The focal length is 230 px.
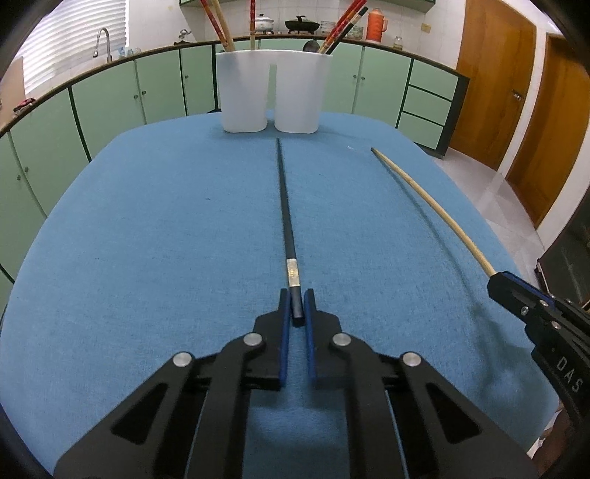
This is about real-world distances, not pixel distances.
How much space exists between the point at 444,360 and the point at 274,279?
12.1 cm

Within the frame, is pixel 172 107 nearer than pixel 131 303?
No

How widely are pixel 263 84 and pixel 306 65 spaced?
0.06 meters

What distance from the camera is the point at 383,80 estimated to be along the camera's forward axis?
126.0 cm

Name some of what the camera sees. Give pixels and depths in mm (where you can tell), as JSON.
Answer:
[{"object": "blue tablecloth", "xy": [166, 228], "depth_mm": 162}, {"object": "white holder", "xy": [245, 92], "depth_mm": 242}, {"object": "orange flask", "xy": [375, 24]}, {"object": "black chopstick", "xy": [285, 206], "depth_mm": 181}, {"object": "wooden chopstick", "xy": [435, 205], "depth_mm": 177}]

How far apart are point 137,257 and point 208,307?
76 mm

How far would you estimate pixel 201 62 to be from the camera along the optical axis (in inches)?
53.57

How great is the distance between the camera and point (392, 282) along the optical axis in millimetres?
142

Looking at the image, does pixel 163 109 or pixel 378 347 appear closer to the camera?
pixel 378 347

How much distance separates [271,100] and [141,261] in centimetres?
26.7

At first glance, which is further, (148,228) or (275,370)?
(148,228)

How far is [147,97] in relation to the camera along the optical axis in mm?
1050

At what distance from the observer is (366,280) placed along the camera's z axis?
0.14 m

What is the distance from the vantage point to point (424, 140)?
1.48 m

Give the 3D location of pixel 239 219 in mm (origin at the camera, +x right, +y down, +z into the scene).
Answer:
(-45, -18, 173)

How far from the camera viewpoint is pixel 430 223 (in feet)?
0.61

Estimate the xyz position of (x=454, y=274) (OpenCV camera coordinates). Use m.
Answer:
(0.125, 0.026, 0.147)

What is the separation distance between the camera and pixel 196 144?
0.871 feet
